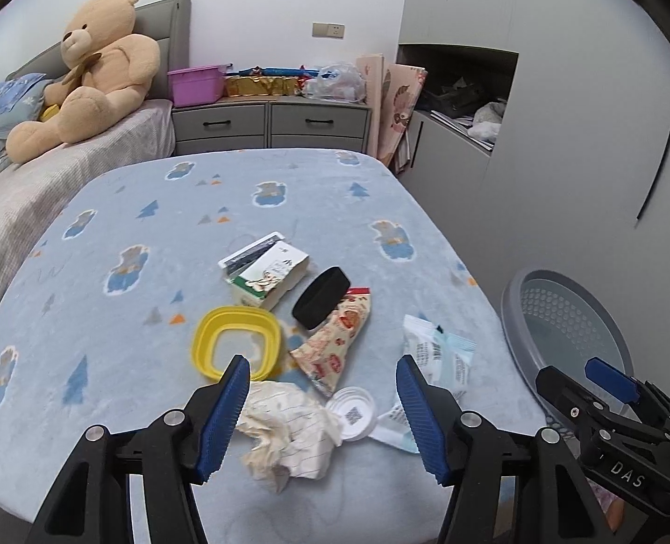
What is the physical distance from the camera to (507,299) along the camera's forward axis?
0.971 feet

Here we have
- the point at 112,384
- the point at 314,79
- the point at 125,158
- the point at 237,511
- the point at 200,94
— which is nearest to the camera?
the point at 237,511

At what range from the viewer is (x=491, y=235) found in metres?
0.787

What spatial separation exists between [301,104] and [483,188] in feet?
2.850

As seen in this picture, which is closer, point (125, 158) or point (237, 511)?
point (237, 511)

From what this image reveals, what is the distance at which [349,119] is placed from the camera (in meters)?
1.237

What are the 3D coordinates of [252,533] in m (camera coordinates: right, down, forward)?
(-0.052, 0.169, 0.122)

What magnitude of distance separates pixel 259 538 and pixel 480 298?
33.3 cm

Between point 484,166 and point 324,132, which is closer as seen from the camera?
point 484,166

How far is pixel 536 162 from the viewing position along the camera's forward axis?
1.878 feet

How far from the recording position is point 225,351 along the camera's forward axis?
22.8 centimetres

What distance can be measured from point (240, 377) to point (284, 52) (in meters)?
1.681

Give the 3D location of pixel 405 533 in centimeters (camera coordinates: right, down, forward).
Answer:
(5.2, 17.8, 13.2)

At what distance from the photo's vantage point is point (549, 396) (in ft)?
0.386

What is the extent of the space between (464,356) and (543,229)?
22.47 inches

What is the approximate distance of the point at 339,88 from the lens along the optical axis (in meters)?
1.172

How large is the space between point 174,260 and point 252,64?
1.480 meters

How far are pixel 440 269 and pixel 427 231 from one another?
85mm

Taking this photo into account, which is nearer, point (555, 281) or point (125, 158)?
point (555, 281)

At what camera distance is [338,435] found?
15.3 centimetres

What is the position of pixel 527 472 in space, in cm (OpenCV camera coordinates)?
(5.7, 5.6, 5.4)

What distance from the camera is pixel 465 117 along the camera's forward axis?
1.113 m

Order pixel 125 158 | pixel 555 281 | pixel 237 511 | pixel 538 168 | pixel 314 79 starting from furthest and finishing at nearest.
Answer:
pixel 314 79 → pixel 125 158 → pixel 538 168 → pixel 555 281 → pixel 237 511
